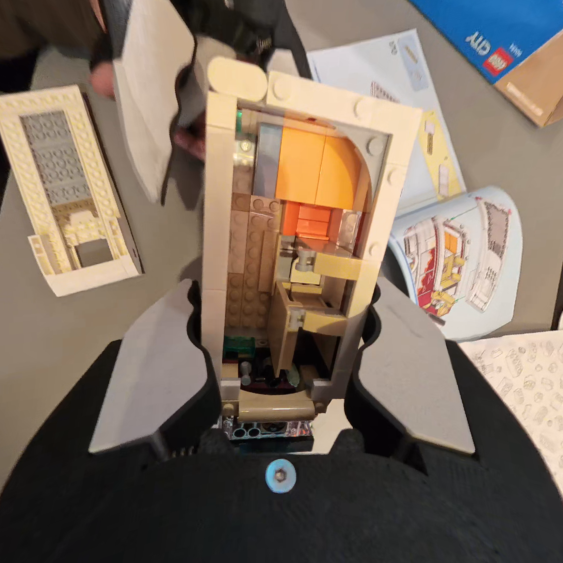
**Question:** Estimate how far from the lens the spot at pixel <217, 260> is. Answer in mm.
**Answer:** 88 mm.

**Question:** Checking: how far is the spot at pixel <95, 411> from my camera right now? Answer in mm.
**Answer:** 65 mm.

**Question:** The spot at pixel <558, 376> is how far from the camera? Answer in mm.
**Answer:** 284 mm.

